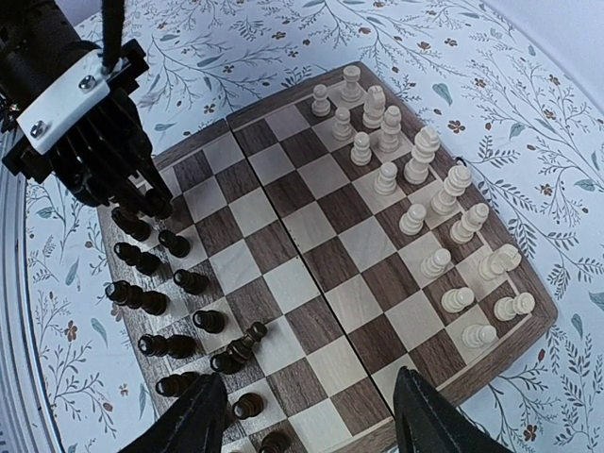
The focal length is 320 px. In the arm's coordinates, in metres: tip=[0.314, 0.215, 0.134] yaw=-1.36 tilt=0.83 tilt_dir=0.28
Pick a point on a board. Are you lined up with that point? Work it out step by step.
Board: at (305, 254)
Spot straight below the gripper: (320, 369)
Offset right in the picture: about -0.007 m
Offset up in the picture: about 0.076 m
Picture right, in the arm's axes = (cos(yaw), sin(yaw)) = (cos(-1.36), sin(-1.36)) = (0.209, -0.978)
Picture up, in the arm's axes = (-sin(yaw), cos(yaw)) = (0.978, 0.209)
Move = offset right * picture right + offset up * picture up = -0.007 * (0.209, -0.978) + 0.076 * (0.978, 0.209) = (0.073, 0.023) m
Target = tip + move = (0.314, 0.215) + (0.073, 0.023) = (0.387, 0.238) m
Length of the move = sqrt(0.073^2 + 0.023^2) = 0.077 m
Lined up (within 0.02 m)? 0.077 >= 0.02, so no
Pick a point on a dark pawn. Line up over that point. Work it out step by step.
Dark pawn: at (179, 247)
Spot straight below the gripper: (320, 369)
Offset right in the picture: about -0.096 m
Offset up in the picture: about 0.082 m
Picture right, in the arm's axes = (cos(yaw), sin(yaw)) = (cos(-1.36), sin(-1.36)) = (0.209, -0.978)
Picture up, in the arm's axes = (-sin(yaw), cos(yaw)) = (0.978, 0.209)
Move = offset right * picture right + offset up * picture up = -0.096 * (0.209, -0.978) + 0.082 * (0.978, 0.209) = (0.060, 0.111) m
Target = tip + move = (0.314, 0.215) + (0.060, 0.111) = (0.374, 0.326) m
Length of the move = sqrt(0.060^2 + 0.111^2) = 0.126 m
Lined up before the move (within 0.02 m)? 0.126 >= 0.02, so no
